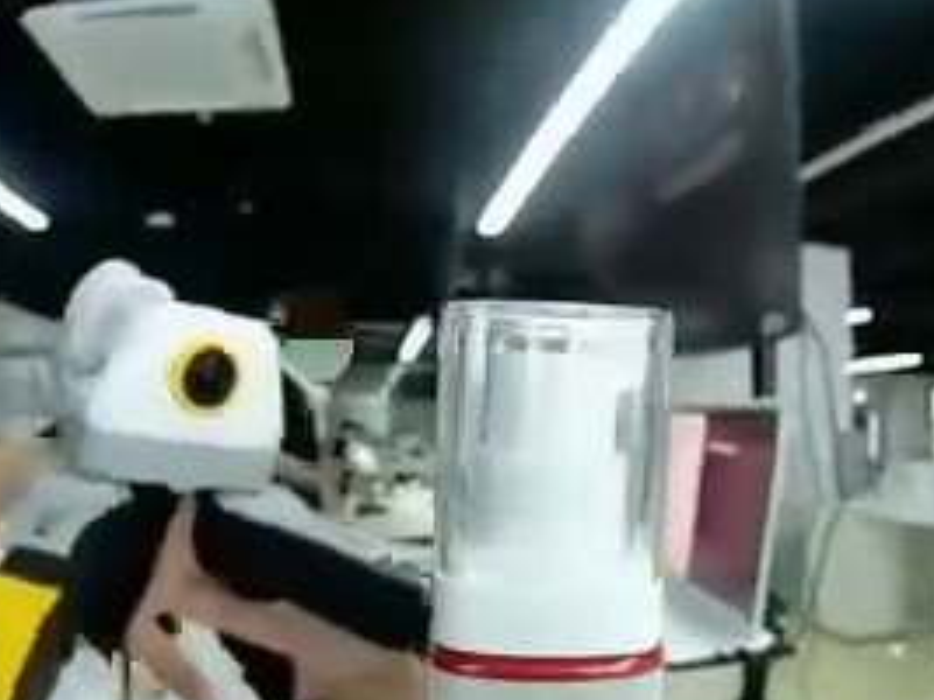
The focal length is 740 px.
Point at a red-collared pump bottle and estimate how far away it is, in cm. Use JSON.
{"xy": [554, 390], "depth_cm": 8.3}
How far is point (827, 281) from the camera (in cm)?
492.6
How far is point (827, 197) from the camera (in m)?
4.442
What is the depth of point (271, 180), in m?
4.303
